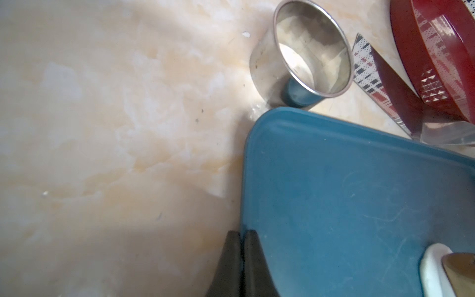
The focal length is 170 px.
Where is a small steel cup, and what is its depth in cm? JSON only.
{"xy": [300, 63], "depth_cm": 15.4}
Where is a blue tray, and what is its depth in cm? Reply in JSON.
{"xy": [353, 195], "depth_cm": 13.5}
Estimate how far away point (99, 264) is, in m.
0.077
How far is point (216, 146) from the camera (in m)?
0.110
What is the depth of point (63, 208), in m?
0.077
